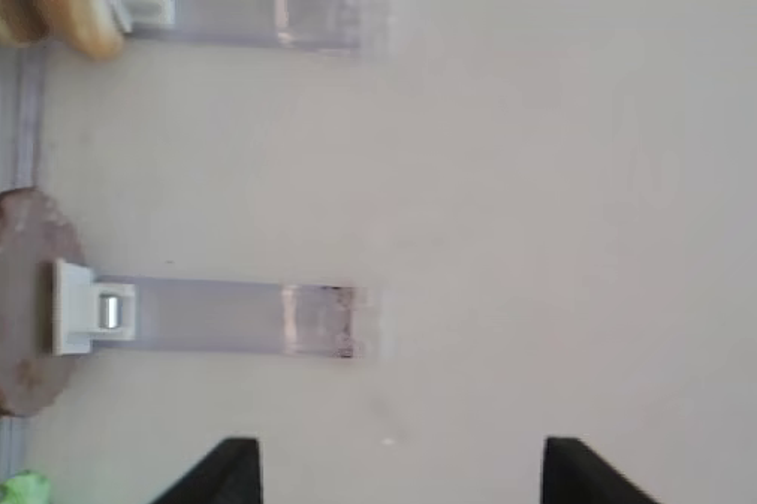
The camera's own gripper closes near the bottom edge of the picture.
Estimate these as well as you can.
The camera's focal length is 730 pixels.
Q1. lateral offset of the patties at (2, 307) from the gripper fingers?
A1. It comes to 14.0 cm to the left.

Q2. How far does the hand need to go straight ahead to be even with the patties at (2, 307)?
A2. 14.1 cm.

